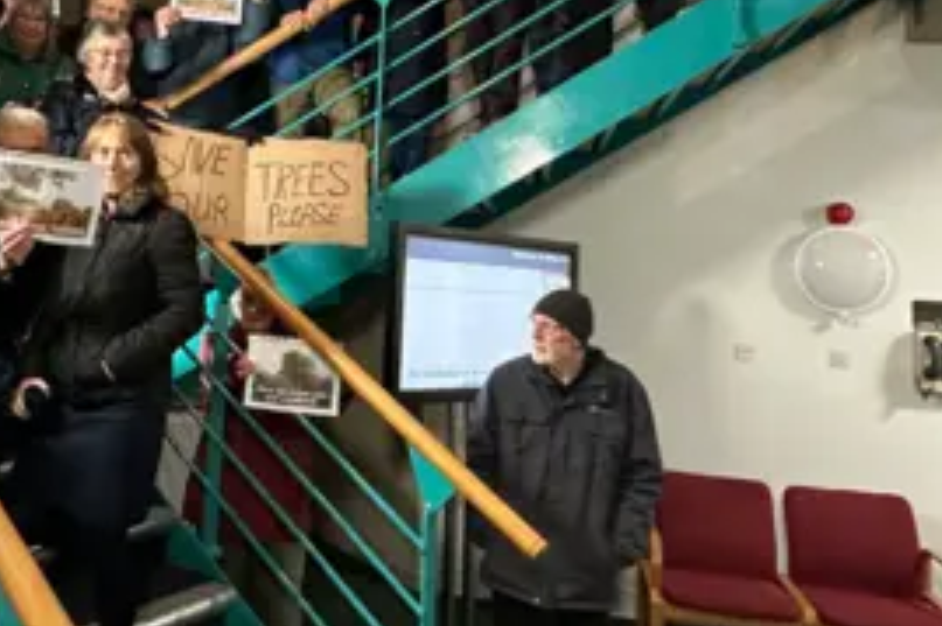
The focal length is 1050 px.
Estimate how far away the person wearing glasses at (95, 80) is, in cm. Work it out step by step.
Edge pixels: (127, 29), (52, 151)
Real size ≈ 38.9 cm
Size in pixels = √((127 - 52)² + (151 - 29)²) = 143 px
Distance from the camera = focal length · real size / size in pixels = 1050 · 38.9 / 143 = 285.6 cm
